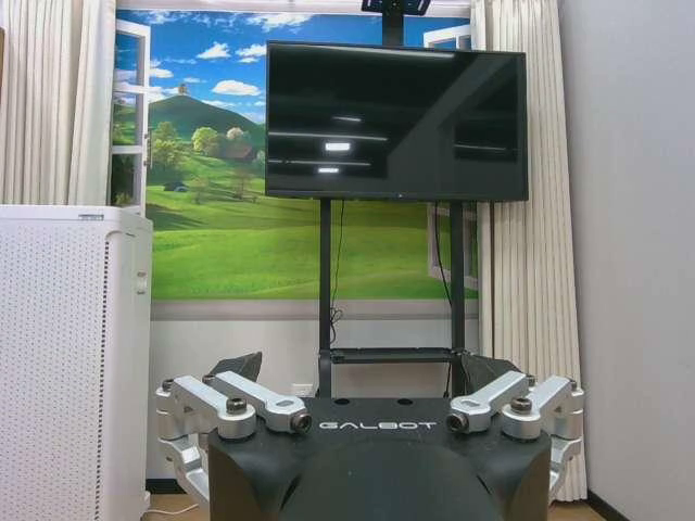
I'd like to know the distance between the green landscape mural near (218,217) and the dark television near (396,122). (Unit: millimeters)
roughly 796 mm
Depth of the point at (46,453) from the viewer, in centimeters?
roughly 117.0 cm
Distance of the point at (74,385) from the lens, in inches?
roughly 46.4 in
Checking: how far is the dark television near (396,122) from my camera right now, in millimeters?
roughly 1523 mm
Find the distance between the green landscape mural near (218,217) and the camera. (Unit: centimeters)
roughly 173.2 cm
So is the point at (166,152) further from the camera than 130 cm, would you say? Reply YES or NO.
YES
